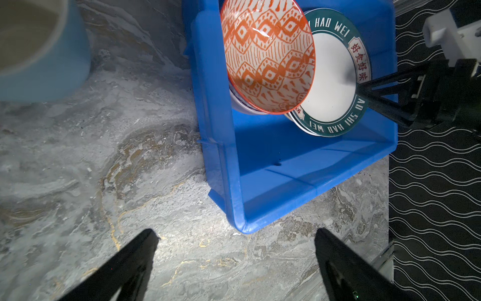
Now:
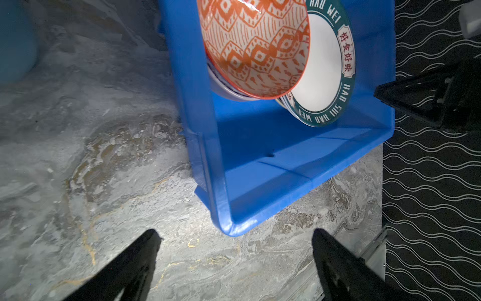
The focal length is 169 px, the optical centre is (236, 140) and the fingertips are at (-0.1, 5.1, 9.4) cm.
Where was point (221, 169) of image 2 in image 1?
[237, 173]
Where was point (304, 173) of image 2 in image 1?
[309, 182]
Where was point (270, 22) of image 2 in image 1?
[280, 46]
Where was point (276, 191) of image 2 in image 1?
[283, 196]
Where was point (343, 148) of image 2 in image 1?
[347, 159]
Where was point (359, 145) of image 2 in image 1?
[363, 157]
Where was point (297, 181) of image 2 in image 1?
[302, 188]
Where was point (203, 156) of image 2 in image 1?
[222, 161]
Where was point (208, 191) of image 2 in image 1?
[224, 191]
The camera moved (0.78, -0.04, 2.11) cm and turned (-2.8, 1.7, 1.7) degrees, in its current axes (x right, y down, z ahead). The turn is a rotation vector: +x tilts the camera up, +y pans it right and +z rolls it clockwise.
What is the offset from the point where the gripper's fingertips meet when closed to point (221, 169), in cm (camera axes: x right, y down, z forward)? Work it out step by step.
In image 1: (237, 173)
Lens distortion: small
Corrected for the turn = (237, 173) rotated by (2.8, -1.7, -1.7) degrees = (233, 165)
Disparity in x = 233 - 221 = 12 px
Pixels from centre = 233 - 236 = -3 px
Depth = (focal length * move right - pixels from centre * move ahead) / disparity = (169 * 0.78 - (-3) * 2.11) / 12 = (131.82 - (-6.33)) / 12 = 138.15 / 12 = 11.5 cm
Right of the camera: about -1.0 cm
Down from the camera: about 1.8 cm
Offset = (right, down, depth) - fingertips = (-1.0, 1.8, 11.5) - (-0.1, 5.1, 9.4) = (-0.9, -3.3, 2.1) cm
Between the fingers? no
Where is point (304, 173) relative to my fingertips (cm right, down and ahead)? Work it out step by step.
In image 1: (309, 182)
Lens distortion: small
Corrected for the turn = (309, 182) rotated by (2.8, -1.7, -1.7) degrees = (303, 171)
Disparity in y = 171 - 173 = -2 px, too small to triangulate
Depth: about 19.3 cm
Right of the camera: about 7.8 cm
Down from the camera: about 3.5 cm
Offset = (right, down, depth) - fingertips = (7.8, 3.5, 19.3) - (-0.1, 5.1, 9.4) = (7.9, -1.6, 9.9) cm
Between the fingers? no
